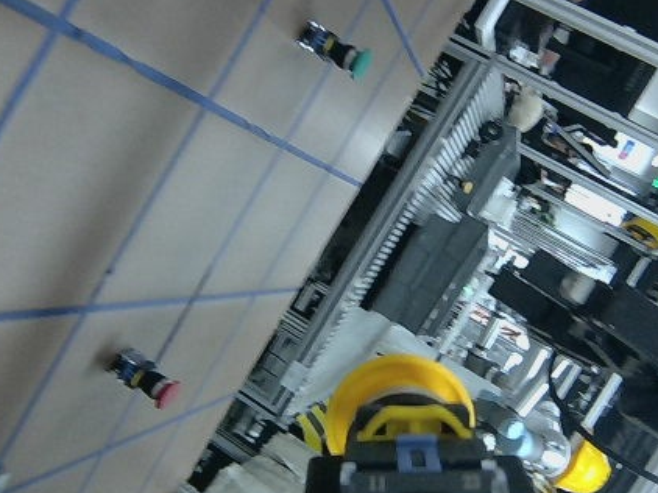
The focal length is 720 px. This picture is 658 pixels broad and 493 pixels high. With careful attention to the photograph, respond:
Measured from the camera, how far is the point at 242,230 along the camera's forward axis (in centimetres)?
99.5

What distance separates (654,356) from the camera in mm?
435

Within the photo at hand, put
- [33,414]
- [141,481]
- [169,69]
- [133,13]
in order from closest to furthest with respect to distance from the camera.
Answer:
[133,13], [169,69], [33,414], [141,481]

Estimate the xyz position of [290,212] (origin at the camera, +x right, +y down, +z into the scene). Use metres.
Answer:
(-0.060, -0.053, 1.133)

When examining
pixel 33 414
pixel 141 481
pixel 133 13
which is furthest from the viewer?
pixel 141 481

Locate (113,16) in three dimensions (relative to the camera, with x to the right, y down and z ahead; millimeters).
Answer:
(-158, -169, 535)

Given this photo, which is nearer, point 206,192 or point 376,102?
point 206,192

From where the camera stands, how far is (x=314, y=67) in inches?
35.79

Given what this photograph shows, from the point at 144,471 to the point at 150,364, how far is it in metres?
0.387

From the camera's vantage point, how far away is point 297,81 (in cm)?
88.6

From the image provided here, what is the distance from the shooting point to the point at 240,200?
931 mm

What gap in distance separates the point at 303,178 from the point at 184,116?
41.1 cm

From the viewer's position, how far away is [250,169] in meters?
0.902

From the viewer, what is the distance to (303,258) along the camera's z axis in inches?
52.62

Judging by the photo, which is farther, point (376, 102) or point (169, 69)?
point (376, 102)

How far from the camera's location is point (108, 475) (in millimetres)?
1058

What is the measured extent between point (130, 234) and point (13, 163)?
0.692 ft

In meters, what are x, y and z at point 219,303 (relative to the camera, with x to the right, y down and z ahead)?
(-0.162, 0.084, 1.073)

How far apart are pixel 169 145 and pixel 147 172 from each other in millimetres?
33

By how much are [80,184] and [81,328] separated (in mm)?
196

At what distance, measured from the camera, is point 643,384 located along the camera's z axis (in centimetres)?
46.3

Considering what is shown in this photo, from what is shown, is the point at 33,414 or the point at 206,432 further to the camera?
the point at 206,432

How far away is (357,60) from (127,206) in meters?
0.327
